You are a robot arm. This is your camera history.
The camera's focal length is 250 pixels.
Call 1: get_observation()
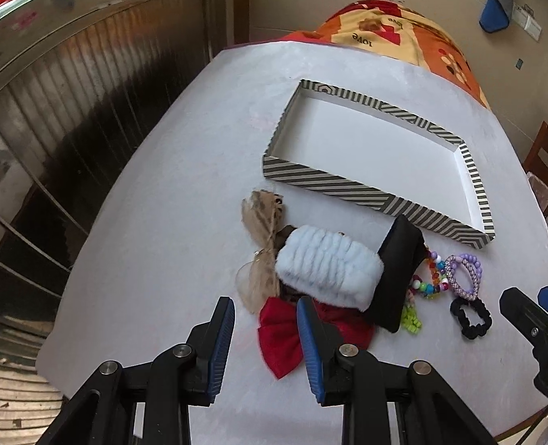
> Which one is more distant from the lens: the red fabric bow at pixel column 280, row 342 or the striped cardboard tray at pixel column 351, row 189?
The striped cardboard tray
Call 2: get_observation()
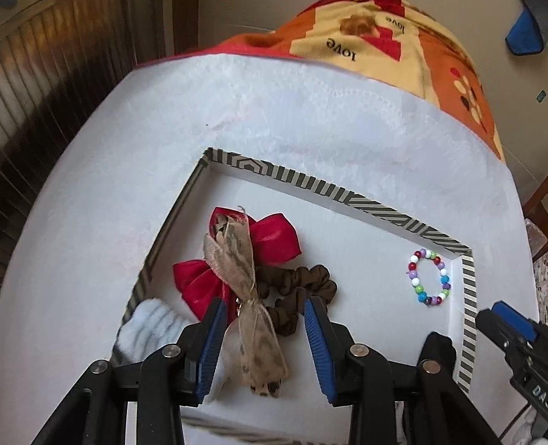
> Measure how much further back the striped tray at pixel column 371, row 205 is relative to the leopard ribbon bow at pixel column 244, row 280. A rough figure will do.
~7 centimetres
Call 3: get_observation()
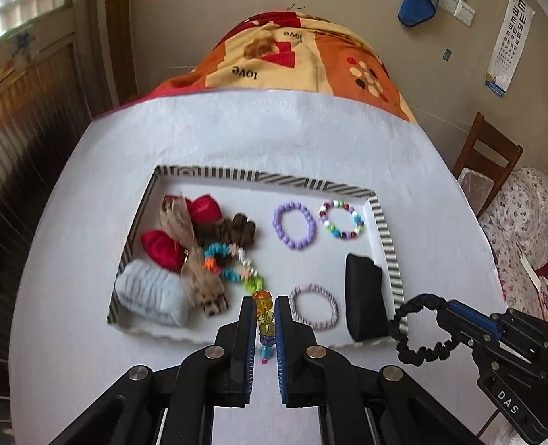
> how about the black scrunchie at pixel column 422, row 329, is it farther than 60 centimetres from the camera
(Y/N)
N
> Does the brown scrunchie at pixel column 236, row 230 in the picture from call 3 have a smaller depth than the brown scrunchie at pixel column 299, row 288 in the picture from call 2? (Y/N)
N
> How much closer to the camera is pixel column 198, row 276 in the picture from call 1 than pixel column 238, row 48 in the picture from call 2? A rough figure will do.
7 centimetres
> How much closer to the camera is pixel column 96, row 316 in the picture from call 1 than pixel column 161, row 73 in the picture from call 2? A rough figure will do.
10 centimetres
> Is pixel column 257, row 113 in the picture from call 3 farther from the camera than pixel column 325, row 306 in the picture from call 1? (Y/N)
Y
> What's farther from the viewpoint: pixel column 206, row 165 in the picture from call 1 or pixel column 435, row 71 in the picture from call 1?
Pixel column 435, row 71 in the picture from call 1
